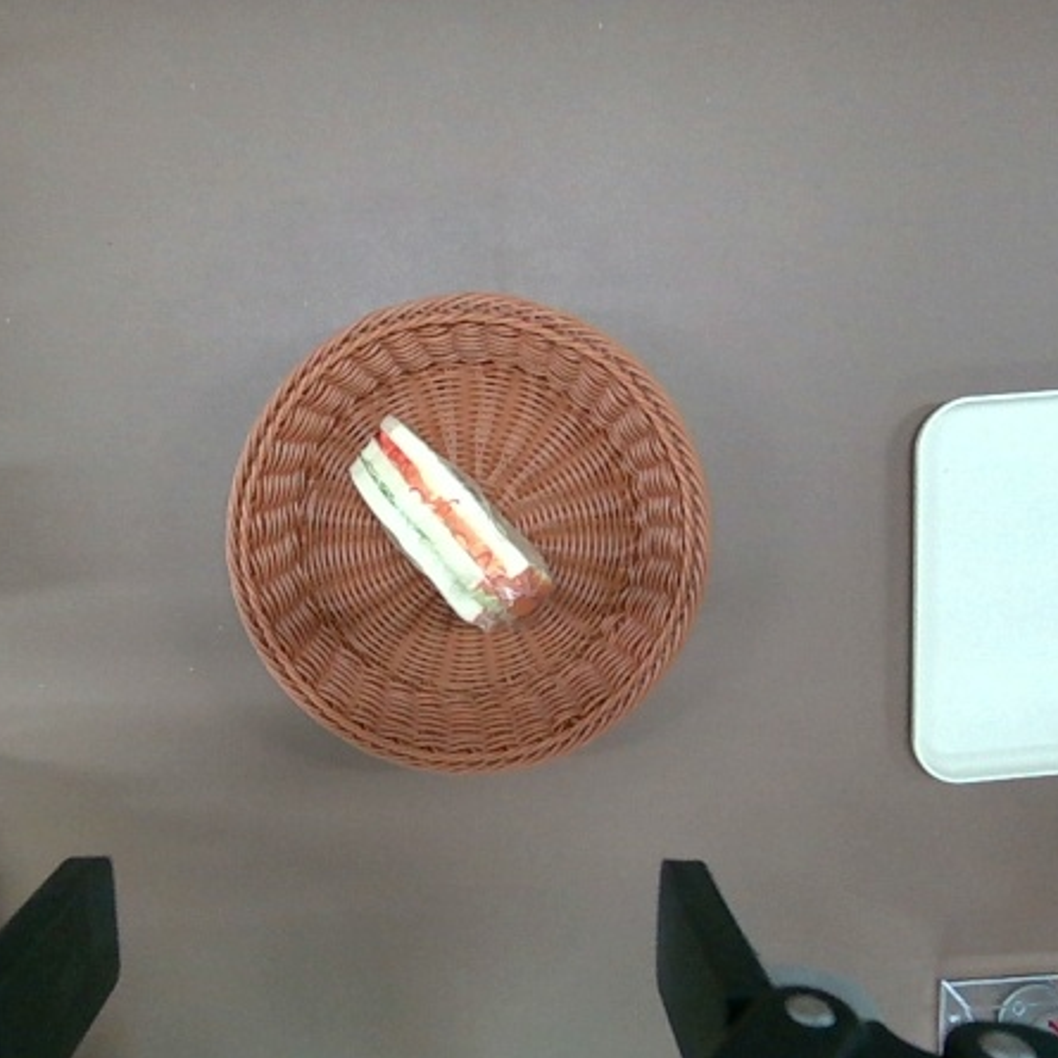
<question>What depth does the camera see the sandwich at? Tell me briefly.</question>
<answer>It's about 0.511 m away.</answer>
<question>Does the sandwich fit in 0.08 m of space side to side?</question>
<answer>Yep</answer>
